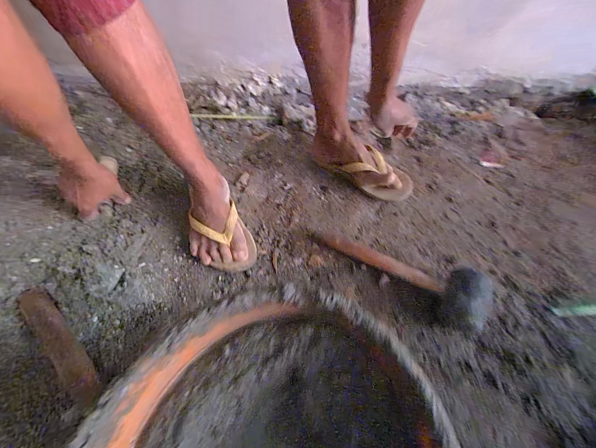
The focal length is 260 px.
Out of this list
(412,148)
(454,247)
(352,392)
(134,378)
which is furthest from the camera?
(412,148)

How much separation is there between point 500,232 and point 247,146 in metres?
0.60

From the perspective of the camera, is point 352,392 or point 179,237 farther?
point 179,237

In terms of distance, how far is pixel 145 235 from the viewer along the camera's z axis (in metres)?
0.49

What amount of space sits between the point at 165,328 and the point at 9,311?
206mm

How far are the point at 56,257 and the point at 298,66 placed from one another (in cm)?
69.0

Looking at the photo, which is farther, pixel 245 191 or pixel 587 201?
pixel 245 191

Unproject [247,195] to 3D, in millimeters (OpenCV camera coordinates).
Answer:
(-111, -64, 572)

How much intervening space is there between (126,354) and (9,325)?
156mm

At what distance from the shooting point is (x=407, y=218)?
0.52 metres

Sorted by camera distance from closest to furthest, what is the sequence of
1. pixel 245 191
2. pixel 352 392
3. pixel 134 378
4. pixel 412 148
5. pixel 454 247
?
pixel 134 378 < pixel 352 392 < pixel 454 247 < pixel 245 191 < pixel 412 148

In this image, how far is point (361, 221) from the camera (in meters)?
0.52

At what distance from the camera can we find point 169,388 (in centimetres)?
23.0

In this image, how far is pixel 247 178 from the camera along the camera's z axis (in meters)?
0.60

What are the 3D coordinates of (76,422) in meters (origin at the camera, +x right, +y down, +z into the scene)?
(-0.293, 0.262, 0.343)

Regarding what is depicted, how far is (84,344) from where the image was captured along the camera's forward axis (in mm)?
381

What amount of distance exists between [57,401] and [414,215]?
644mm

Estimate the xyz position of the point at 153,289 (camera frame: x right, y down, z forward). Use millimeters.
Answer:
(-244, 110, 437)

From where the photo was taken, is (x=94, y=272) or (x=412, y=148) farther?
(x=412, y=148)

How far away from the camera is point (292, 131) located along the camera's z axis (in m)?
0.71

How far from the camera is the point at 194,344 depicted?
24.2cm

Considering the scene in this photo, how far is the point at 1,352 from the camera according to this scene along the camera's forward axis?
347mm

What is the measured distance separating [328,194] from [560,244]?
36.8cm
